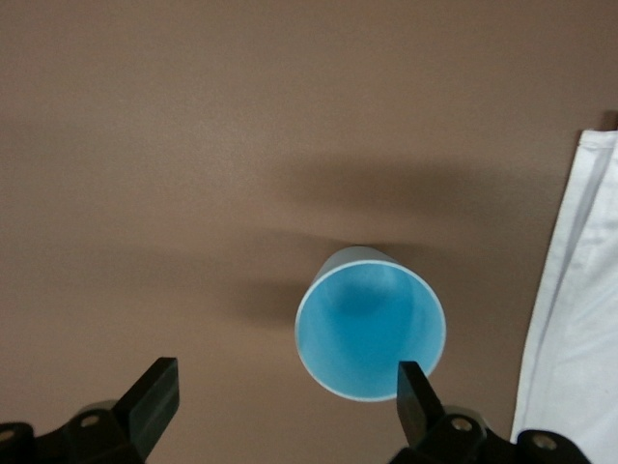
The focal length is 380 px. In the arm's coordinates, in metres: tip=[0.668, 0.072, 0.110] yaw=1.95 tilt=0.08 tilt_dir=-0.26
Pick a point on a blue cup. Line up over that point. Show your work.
Blue cup: pixel (370, 316)
Spot straight below the gripper: (295, 344)
Error right in the picture ≈ 0.047 m
Error up in the picture ≈ -0.013 m, ignoring height (the point only appears above the landing spot because of the viewpoint)
Picture right, in the arm's axes = (cos(yaw), sin(yaw)) = (cos(1.95), sin(1.95)) = (-0.370, 0.929)
Picture up, in the arm's axes = (-sin(yaw), cos(yaw)) = (-0.929, -0.370)
Move = error right · picture right + error up · picture up = 0.047 · (-0.370, 0.929) + (-0.013) · (-0.929, -0.370) = (-0.005, 0.048) m
Goal = tip + move = (0.668, 0.072) + (-0.005, 0.048) = (0.663, 0.120) m
Distance to move = √((-0.005)² + 0.048²) = 0.048 m
Already lined up (within 0.02 m)? 0.048 ≥ 0.02, so no
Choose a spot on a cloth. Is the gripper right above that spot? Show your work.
Cloth: pixel (567, 395)
Spot straight below the gripper: (295, 344)
Error right in the picture ≈ 0.195 m
Error up in the picture ≈ -0.078 m
Picture right, in the arm's axes = (cos(yaw), sin(yaw)) = (cos(1.95), sin(1.95)) = (-0.370, 0.929)
Picture up, in the arm's axes = (-sin(yaw), cos(yaw)) = (-0.929, -0.370)
Move = error right · picture right + error up · picture up = 0.195 · (-0.370, 0.929) + (-0.078) · (-0.929, -0.370) = (0.000, 0.210) m
Goal = tip + move = (0.668, 0.072) + (0.000, 0.210) = (0.668, 0.282) m
Distance to move = √(0.000² + 0.210²) = 0.210 m
Lined up (within 0.02 m)? 0.210 ≥ 0.02, so no
